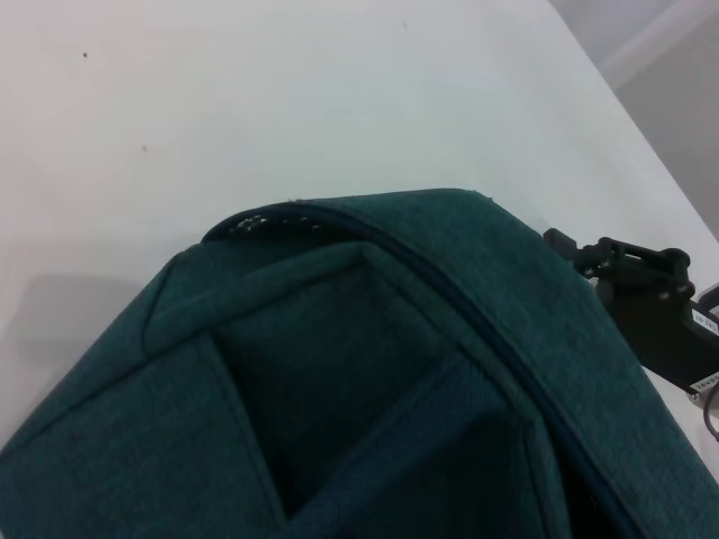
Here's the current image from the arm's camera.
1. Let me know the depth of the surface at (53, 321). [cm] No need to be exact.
roughly 29 centimetres
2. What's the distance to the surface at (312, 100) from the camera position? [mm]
roughly 462 millimetres
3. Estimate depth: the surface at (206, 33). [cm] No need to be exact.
roughly 43 centimetres
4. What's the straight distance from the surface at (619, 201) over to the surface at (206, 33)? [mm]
roughly 449 millimetres
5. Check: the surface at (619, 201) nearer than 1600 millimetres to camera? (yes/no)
yes
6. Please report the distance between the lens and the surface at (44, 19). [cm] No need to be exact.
roughly 36 centimetres
